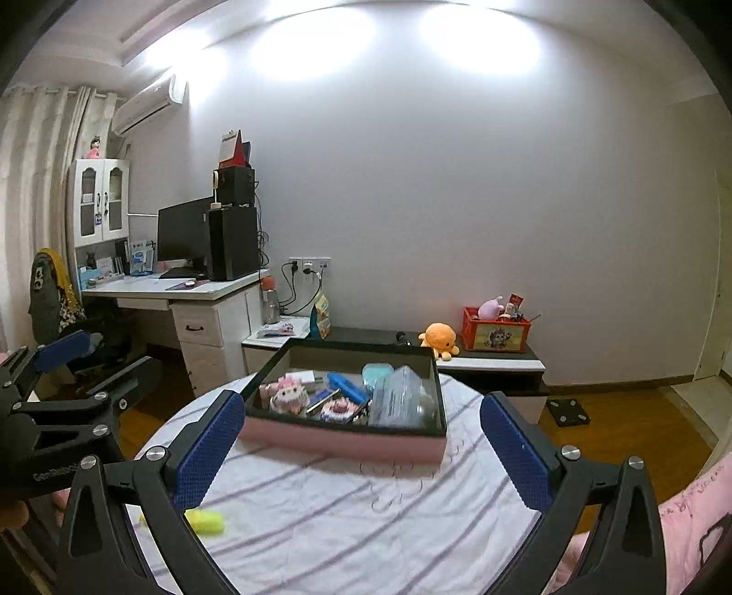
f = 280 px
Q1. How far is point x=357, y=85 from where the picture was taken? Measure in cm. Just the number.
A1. 117

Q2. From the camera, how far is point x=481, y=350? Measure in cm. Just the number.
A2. 127

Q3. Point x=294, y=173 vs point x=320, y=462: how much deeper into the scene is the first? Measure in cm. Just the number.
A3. 107

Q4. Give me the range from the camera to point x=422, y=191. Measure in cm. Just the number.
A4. 131

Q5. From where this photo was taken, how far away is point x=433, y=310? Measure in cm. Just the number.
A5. 148

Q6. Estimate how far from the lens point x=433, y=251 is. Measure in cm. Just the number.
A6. 139

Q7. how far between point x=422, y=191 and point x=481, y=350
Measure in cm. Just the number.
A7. 84

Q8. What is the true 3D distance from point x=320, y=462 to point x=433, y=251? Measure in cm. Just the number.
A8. 126

